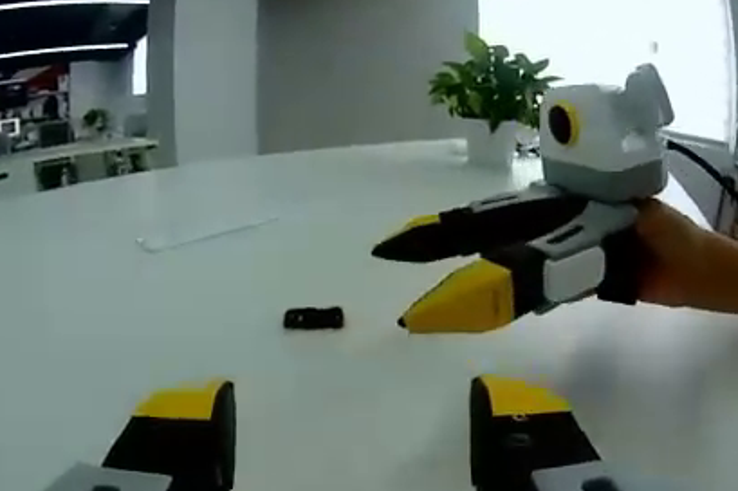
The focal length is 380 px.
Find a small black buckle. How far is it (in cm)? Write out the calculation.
Location: (313, 318)
Edge pixels: (284, 317), (343, 317)
Span in the image = 343 − 284 = 59 px
True span ≈ 4.2 cm
Depth = focal length × true span / span in the image = 380 × 4.2 / 59 = 27.1 cm
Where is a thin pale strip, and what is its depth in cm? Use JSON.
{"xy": [206, 231], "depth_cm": 44.7}
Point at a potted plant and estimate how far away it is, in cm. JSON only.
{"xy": [491, 91], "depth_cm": 92.8}
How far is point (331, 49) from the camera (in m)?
3.201
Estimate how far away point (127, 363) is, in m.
0.196
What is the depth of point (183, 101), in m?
2.795
